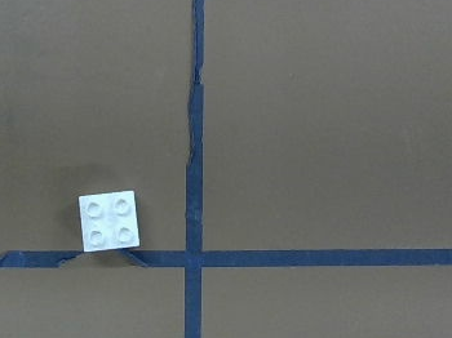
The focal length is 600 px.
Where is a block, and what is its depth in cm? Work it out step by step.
Pixel: (107, 213)
Edges: (82, 224), (136, 218)
Span in the image = sqrt((136 - 82)**2 + (224 - 218)**2) = 54 px
Real span ~ 3.0 cm
Distance from the camera = focal length * real span / span in the image = 600 * 3.0 / 54 = 33.3 cm
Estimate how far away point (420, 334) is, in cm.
36.5
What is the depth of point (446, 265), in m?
0.366
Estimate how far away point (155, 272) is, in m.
0.359
